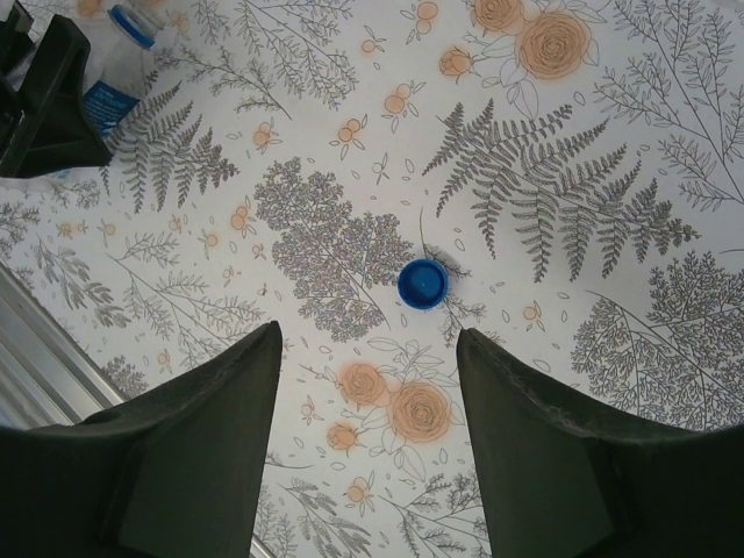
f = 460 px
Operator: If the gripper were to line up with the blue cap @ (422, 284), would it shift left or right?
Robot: I'm going with right.
